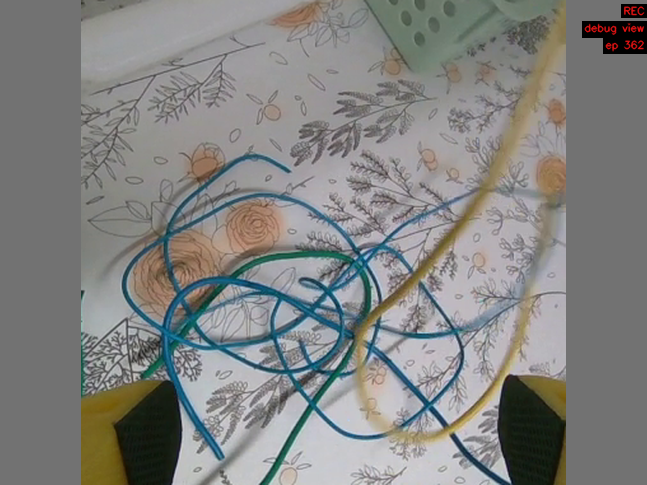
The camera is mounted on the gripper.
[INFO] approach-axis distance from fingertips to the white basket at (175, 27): 0.079 m
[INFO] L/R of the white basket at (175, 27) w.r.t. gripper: left
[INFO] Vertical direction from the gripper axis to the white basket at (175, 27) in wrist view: up
